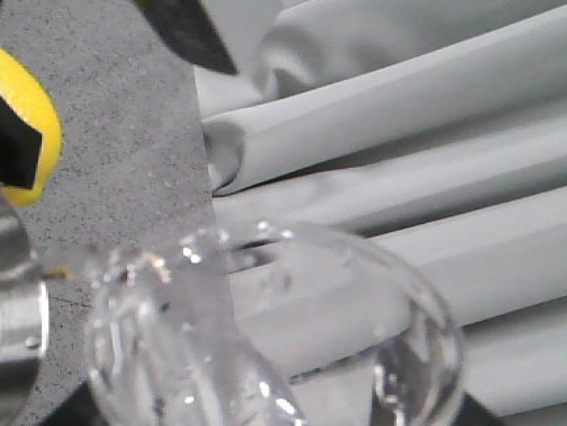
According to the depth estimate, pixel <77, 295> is 42.6 cm from the camera.
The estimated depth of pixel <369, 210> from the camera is 60.4 cm.
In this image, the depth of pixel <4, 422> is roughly 11.3 cm.
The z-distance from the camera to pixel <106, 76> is 54.9 cm.
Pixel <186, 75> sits 71.5 cm from the camera.
